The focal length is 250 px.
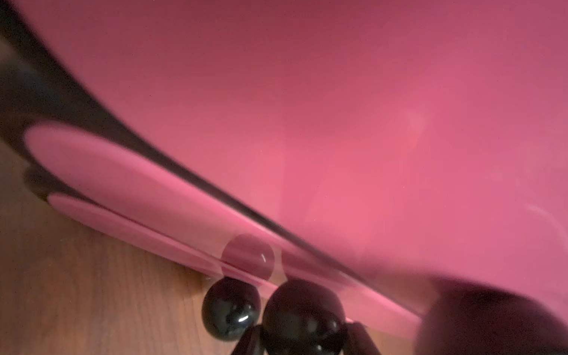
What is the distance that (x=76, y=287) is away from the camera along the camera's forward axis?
0.128m

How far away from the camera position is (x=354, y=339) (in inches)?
3.00

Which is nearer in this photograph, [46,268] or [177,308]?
[46,268]

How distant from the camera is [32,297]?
4.70 inches

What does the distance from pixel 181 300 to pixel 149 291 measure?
18 mm

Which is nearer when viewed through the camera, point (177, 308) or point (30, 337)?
point (30, 337)

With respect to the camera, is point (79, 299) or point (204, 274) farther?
point (204, 274)

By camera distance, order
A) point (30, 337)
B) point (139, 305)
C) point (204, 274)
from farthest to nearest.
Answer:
point (204, 274), point (139, 305), point (30, 337)

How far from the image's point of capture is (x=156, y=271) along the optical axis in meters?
0.148

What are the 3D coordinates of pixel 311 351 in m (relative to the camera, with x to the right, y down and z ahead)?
(0.009, 0.051, 0.077)

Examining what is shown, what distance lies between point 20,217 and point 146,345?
0.268ft

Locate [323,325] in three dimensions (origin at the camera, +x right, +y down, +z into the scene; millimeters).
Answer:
(13, 45, 79)

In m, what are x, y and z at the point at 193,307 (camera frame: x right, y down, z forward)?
(-0.053, 0.073, 0.154)

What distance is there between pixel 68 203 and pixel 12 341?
0.191 ft

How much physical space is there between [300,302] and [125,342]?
10.6 cm

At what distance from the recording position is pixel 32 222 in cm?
12.5

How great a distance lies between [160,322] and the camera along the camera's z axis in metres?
0.143

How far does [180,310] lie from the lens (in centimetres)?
15.0

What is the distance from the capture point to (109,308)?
133mm

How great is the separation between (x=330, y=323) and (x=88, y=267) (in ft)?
0.402

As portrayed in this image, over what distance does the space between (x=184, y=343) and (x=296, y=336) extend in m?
0.101

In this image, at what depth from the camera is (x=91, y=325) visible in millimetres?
127

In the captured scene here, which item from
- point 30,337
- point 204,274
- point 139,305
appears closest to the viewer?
point 30,337
